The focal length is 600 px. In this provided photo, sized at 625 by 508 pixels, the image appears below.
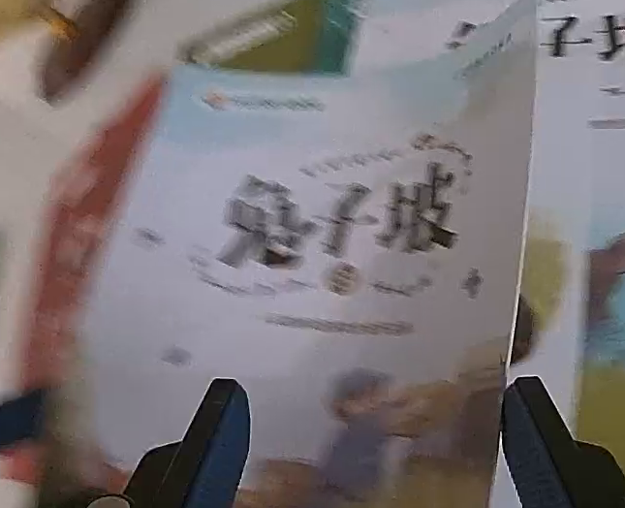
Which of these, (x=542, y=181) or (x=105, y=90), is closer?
(x=542, y=181)

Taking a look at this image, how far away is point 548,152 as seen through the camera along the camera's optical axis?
0.172m

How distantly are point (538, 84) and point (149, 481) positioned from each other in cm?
16.6

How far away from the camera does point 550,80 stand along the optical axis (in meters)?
0.181

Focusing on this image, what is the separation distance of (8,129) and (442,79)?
555mm

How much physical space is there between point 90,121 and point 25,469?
0.267 metres

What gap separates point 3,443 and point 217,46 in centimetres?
21.8

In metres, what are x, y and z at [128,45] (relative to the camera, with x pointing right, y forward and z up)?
(-0.159, 0.467, 0.175)

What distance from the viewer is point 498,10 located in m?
0.205

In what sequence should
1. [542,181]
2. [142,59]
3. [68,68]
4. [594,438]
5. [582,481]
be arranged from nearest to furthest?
[582,481]
[594,438]
[542,181]
[142,59]
[68,68]

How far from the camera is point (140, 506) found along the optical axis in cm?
7.9

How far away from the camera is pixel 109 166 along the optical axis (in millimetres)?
347

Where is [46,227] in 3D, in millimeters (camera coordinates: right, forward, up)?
(-198, 412, 19)

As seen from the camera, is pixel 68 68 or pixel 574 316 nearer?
pixel 574 316

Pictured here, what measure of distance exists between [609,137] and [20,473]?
0.360 metres

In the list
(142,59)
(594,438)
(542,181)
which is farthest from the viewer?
(142,59)

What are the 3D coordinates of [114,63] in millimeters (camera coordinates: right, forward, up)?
(-169, 466, 158)

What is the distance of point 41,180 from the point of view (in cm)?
46.6

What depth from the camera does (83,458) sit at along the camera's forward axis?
0.602 feet

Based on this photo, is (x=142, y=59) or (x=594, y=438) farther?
(x=142, y=59)

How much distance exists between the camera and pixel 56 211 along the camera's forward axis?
404mm

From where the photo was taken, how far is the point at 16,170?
519mm

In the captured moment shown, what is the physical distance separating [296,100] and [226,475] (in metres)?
0.171
